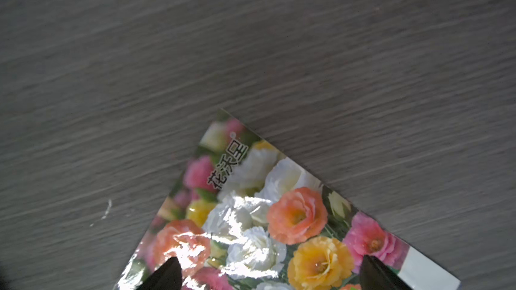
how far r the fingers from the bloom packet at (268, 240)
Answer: 1.7 centimeters
